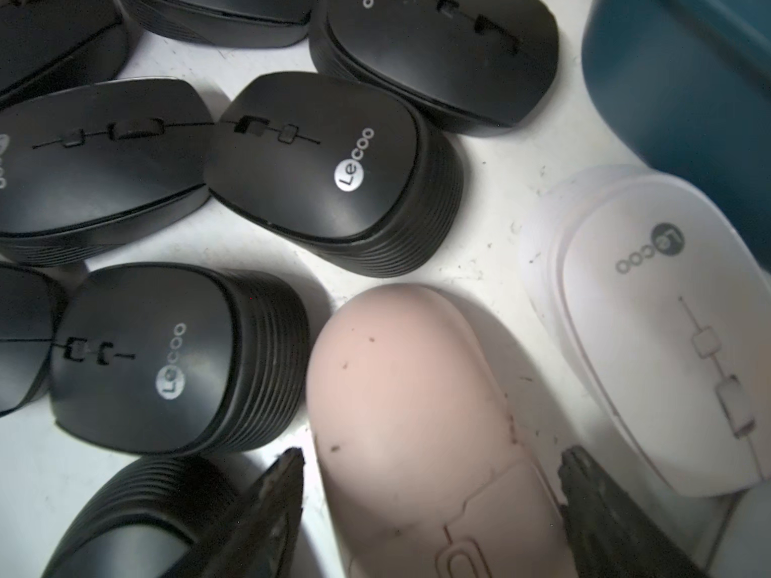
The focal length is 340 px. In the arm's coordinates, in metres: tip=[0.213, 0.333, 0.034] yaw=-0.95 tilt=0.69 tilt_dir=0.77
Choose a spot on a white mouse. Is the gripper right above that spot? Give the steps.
White mouse: at (675, 330)
Spot straight below the gripper: (442, 444)
Gap right in the image: about 0.066 m
Gap up in the image: about 0.035 m
Image right, in the arm's axes = (cos(yaw), sin(yaw)) = (cos(-0.95), sin(-0.95)) = (0.582, -0.813)
Image up, in the arm's axes = (-sin(yaw), cos(yaw)) = (0.813, 0.582)
Move = gap right * image right + gap up * image up = 0.066 * (0.582, -0.813) + 0.035 * (0.813, 0.582) = (0.067, -0.033) m
New position = tip + move = (0.213, 0.333) + (0.067, -0.033) = (0.280, 0.300) m
Length of the move = sqrt(0.067^2 + (-0.033)^2) = 0.075 m
Lined up (within 0.02 m)? 0.075 >= 0.02, so no
